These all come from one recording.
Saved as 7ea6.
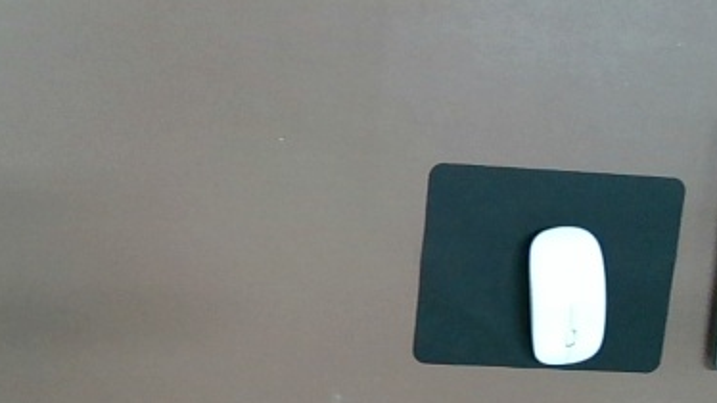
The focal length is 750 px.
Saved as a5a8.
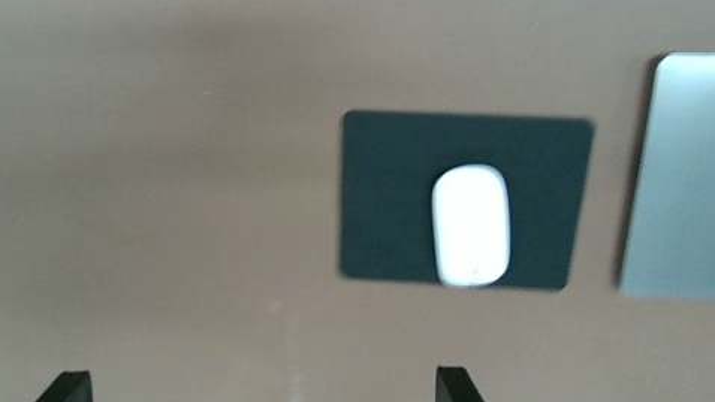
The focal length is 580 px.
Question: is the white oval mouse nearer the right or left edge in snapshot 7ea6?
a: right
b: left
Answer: a

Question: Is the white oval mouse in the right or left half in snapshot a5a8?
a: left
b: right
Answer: b

